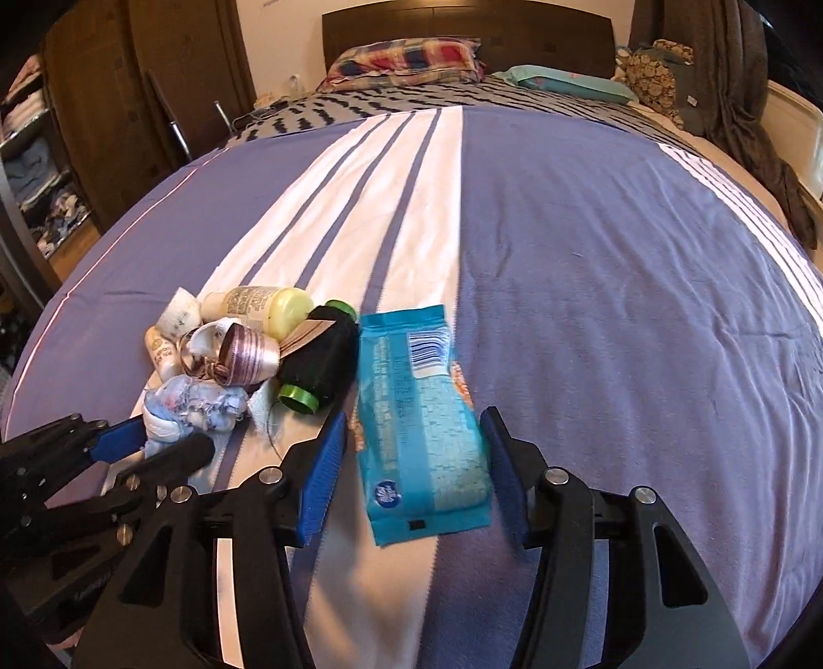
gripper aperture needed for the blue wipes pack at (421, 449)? ~4.1 centimeters.
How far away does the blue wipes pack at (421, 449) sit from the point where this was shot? ~9.9 centimeters.
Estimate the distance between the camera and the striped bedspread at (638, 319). ~14.6 centimeters.
